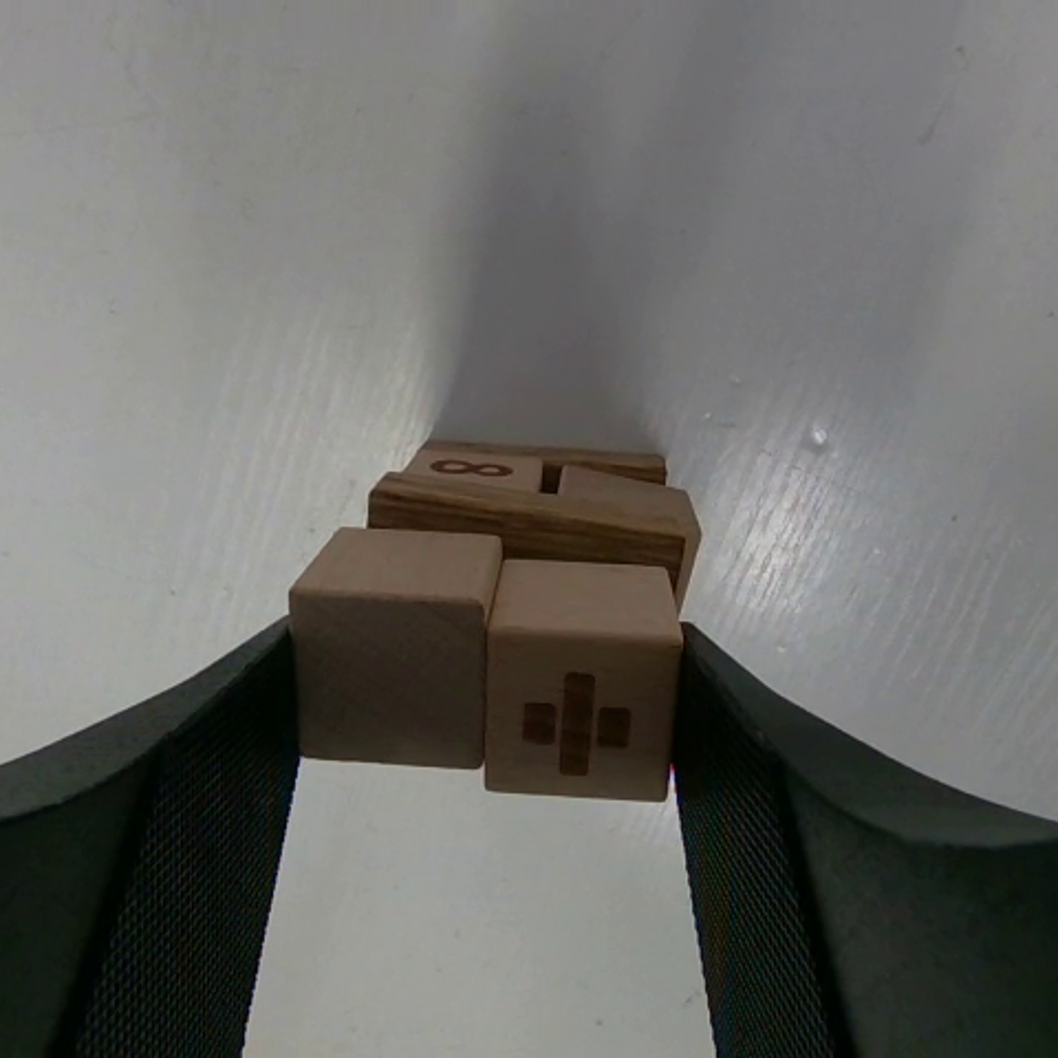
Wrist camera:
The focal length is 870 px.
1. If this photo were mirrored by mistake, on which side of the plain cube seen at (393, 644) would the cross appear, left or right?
left
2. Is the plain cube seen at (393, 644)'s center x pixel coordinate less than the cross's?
yes
